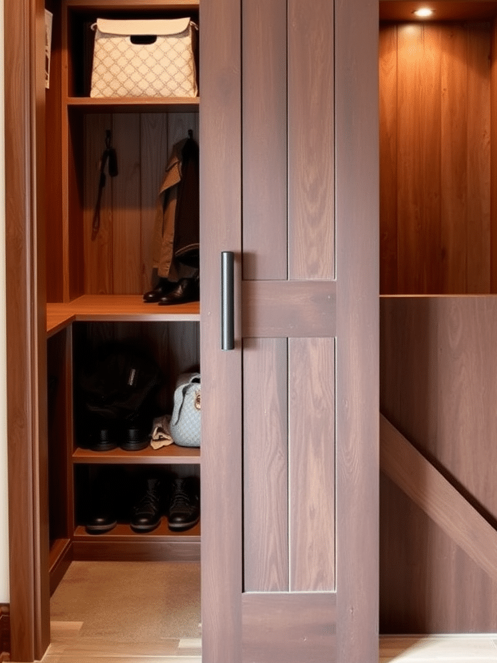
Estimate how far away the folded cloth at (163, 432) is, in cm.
285.9
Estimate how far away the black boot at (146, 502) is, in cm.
290.2
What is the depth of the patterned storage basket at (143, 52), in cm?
271.7
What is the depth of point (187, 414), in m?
2.818
